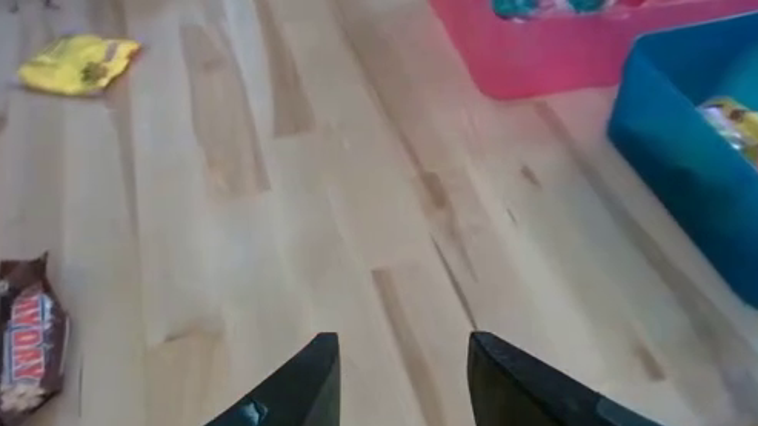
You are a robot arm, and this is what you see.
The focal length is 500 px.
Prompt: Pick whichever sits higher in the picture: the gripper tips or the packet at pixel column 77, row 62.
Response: the packet at pixel column 77, row 62

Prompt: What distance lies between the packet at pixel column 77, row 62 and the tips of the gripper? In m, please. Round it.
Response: approx. 0.42m

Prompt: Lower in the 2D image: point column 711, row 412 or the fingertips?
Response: point column 711, row 412

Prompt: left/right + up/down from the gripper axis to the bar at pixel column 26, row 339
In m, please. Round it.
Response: 0.18m to the left and 0.06m down

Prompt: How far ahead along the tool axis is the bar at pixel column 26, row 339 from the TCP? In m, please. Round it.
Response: approx. 0.13m

